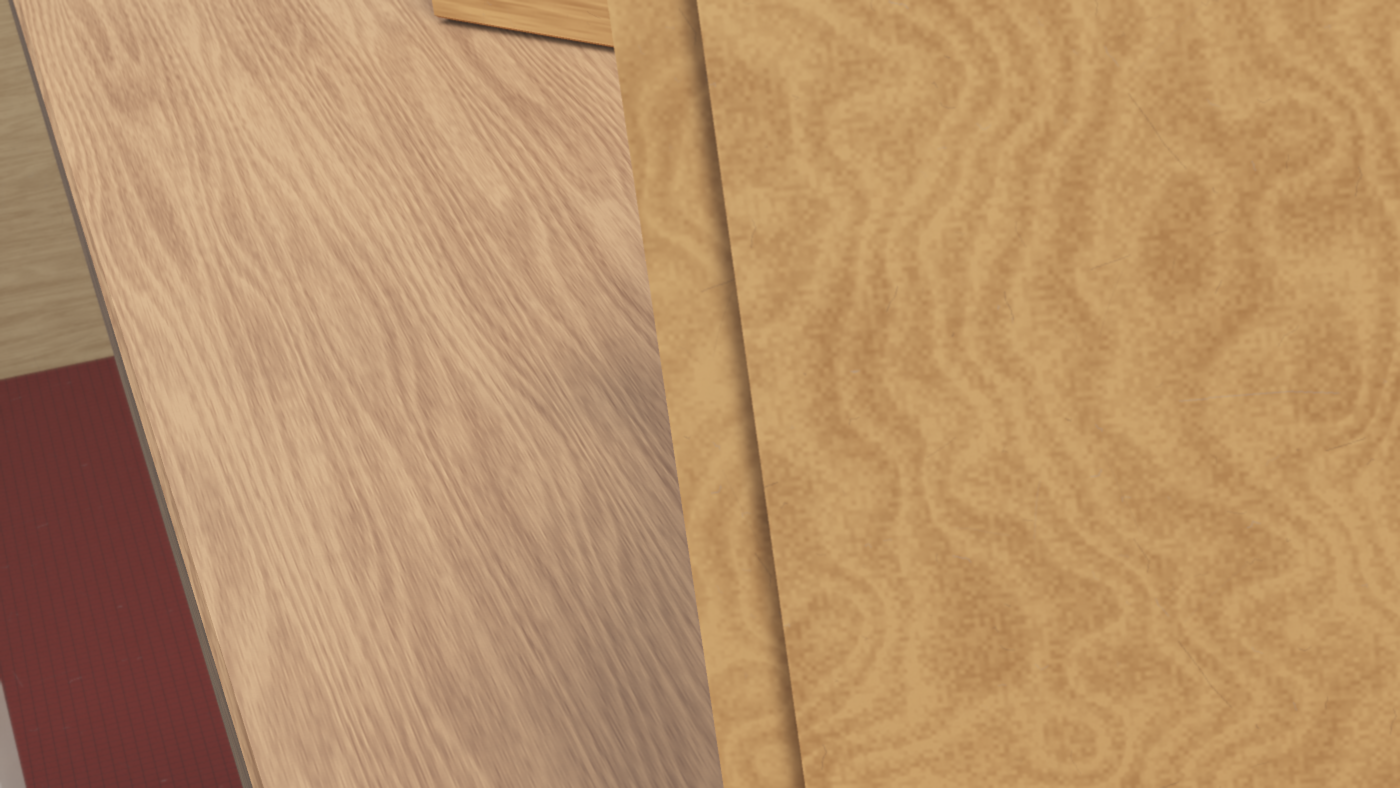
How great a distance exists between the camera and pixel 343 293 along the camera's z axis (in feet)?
3.213

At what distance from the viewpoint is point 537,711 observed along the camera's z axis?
72.7cm

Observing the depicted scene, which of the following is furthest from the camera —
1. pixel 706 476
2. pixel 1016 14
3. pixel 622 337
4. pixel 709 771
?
pixel 622 337

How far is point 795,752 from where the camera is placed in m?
0.581

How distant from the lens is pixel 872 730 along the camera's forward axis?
572mm

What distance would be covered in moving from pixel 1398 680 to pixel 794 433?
0.105 meters

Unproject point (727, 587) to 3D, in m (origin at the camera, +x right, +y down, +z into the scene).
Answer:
(0.005, 0.032, 0.570)

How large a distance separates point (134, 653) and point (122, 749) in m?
0.180

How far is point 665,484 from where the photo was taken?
2.712 feet

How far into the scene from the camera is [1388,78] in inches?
20.43

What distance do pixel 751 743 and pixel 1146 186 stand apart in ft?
0.392

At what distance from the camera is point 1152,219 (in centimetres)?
53.2

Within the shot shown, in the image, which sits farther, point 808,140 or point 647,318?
point 647,318

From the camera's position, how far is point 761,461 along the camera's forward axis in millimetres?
555

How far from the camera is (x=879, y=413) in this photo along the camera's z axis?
21.64 inches

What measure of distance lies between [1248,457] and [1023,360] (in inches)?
1.52

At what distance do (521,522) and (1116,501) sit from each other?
28.8 centimetres

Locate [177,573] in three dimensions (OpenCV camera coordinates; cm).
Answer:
(-47.4, 16.3, 315.3)

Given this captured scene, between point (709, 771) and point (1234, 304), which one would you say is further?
point (709, 771)

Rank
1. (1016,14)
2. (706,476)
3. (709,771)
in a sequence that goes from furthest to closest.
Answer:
(709,771)
(706,476)
(1016,14)

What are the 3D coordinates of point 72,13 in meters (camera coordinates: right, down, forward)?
(-0.235, -0.143, 1.303)

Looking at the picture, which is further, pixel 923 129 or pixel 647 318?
pixel 647 318

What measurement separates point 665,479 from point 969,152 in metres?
0.308
